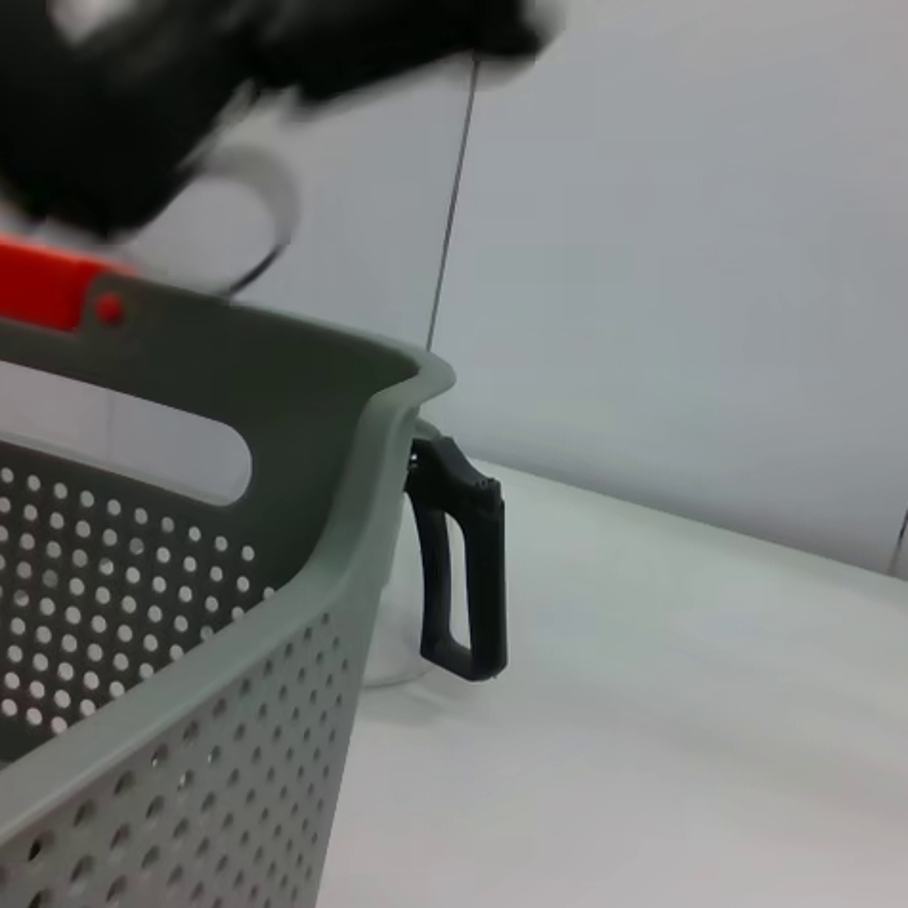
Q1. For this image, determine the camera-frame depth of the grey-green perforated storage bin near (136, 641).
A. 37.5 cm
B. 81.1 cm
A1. A

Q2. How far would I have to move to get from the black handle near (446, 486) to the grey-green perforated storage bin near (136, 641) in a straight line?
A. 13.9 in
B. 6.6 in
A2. B

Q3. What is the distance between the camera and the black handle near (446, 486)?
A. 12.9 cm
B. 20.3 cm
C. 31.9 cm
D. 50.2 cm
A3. D

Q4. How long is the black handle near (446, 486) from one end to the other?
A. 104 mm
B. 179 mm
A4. A

